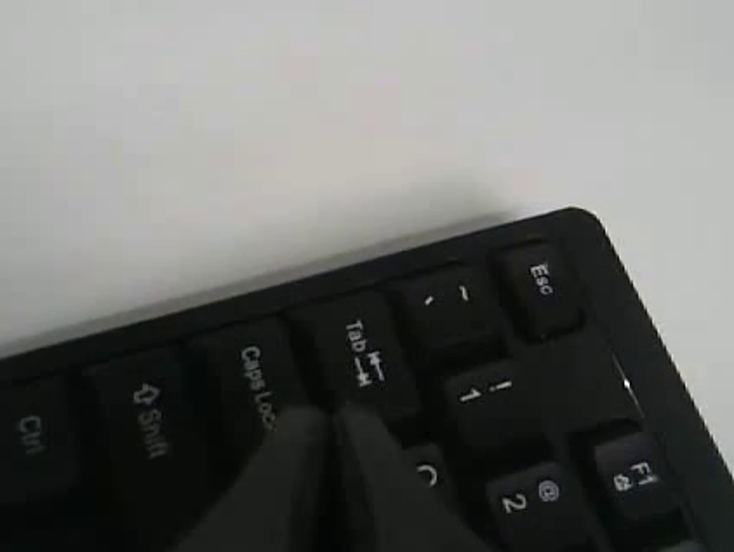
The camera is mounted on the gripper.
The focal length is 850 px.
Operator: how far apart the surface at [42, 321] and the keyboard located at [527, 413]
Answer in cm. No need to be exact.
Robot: approx. 9 centimetres
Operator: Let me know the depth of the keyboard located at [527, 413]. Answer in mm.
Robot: approx. 152 millimetres
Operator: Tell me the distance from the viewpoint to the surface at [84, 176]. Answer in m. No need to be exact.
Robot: approx. 0.17 metres
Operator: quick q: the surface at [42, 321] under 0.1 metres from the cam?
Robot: no
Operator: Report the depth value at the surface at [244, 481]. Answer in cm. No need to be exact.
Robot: approx. 9 centimetres
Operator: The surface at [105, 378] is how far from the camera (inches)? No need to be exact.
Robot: approx. 6 inches
